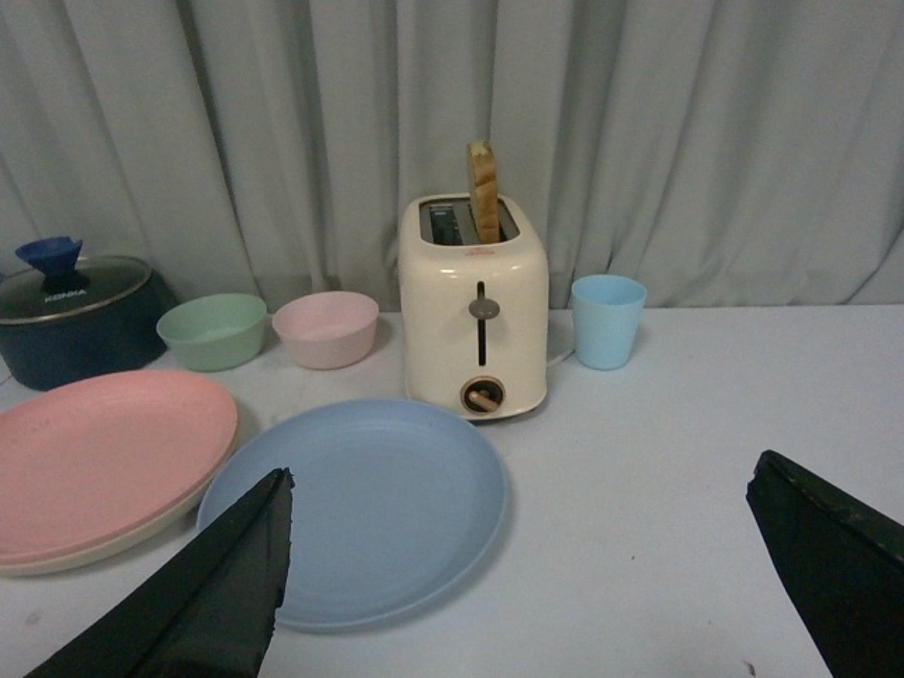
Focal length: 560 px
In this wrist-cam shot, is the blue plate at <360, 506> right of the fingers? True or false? False
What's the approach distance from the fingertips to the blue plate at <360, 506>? 238 millimeters along the approach axis.
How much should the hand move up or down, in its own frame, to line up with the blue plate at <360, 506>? Shift 255 millimeters down.
